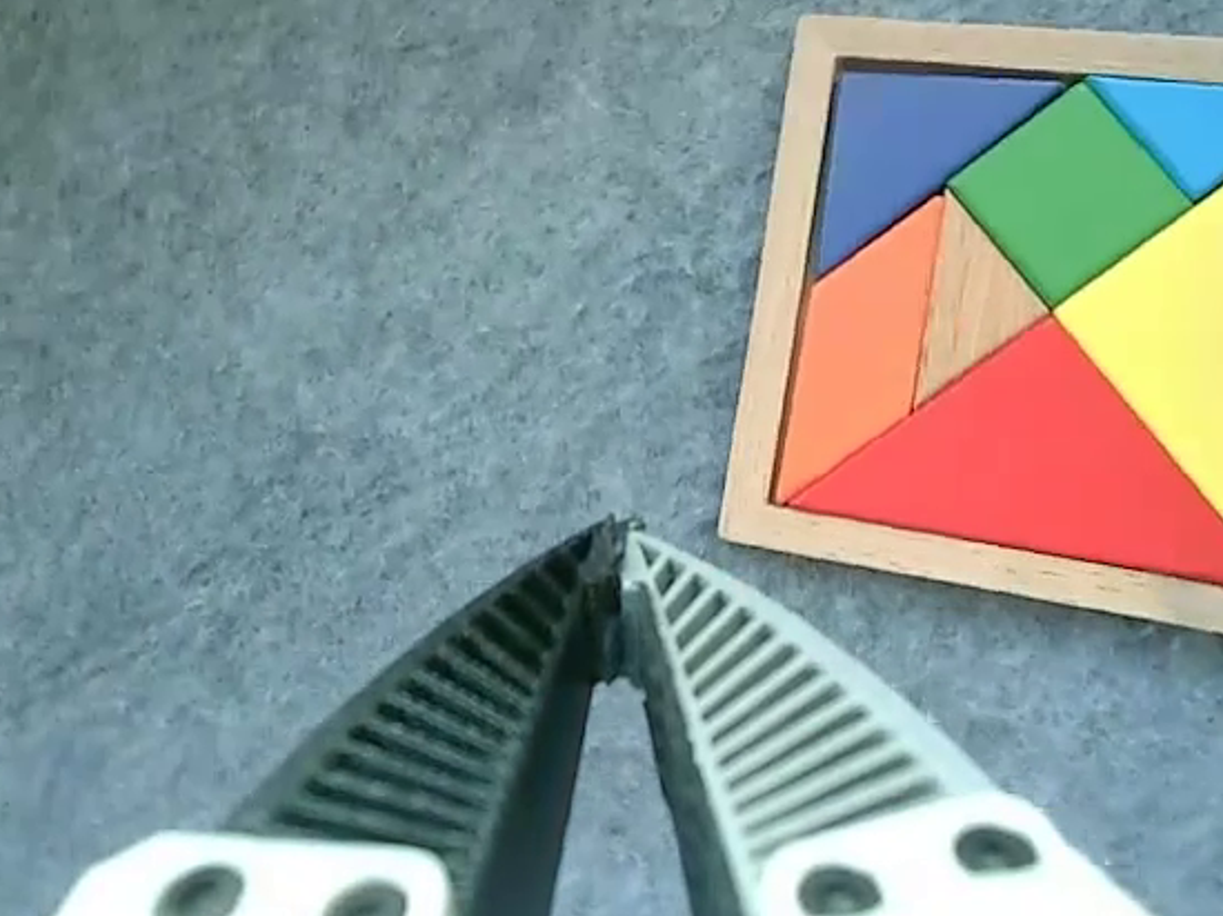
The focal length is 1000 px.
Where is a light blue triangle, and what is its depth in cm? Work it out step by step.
Pixel: (1212, 118)
Endpoints: (1203, 195), (1210, 86)
Apparent size = √((1210 - 1203)² + (195 - 86)²) = 109 px
True size ≈ 2.3 cm
Distance = focal length · true size / apparent size = 1000 · 2.3 / 109 = 21.1 cm
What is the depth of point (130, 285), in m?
0.27
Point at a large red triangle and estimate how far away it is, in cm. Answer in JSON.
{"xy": [1035, 456], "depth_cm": 20.5}
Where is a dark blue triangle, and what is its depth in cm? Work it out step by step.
Pixel: (912, 136)
Endpoints: (847, 68), (942, 185)
Apparent size = √((942 - 847)² + (185 - 68)²) = 151 px
True size ≈ 3.5 cm
Distance = focal length · true size / apparent size = 1000 · 3.5 / 151 = 23.2 cm
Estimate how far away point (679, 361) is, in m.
0.23
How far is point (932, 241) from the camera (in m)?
0.22
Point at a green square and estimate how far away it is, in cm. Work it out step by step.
Pixel: (1072, 187)
Endpoints: (1001, 247), (1138, 141)
Apparent size = √((1138 - 1001)² + (247 - 141)²) = 173 px
True size ≈ 3.5 cm
Distance = focal length · true size / apparent size = 1000 · 3.5 / 173 = 20.2 cm
